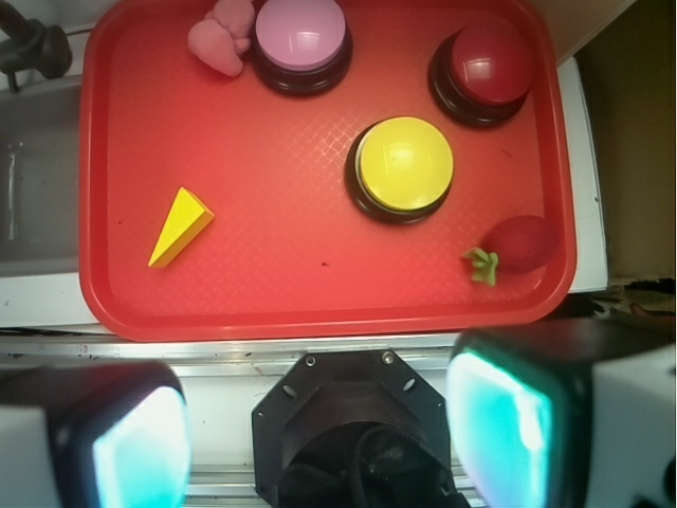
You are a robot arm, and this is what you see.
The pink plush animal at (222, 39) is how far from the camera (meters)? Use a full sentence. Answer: In camera coordinates, the pink plush animal at (222, 39) has a depth of 0.276 meters.
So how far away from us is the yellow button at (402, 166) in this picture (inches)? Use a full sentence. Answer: Relative to the camera, the yellow button at (402, 166) sits at a depth of 10.5 inches.
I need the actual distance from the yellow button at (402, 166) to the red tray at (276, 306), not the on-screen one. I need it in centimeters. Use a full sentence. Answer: Measured in 3D, the distance from the yellow button at (402, 166) to the red tray at (276, 306) is 15.0 centimeters.
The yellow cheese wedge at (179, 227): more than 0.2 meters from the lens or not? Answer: Yes.
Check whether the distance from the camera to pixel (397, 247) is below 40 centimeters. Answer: Yes.
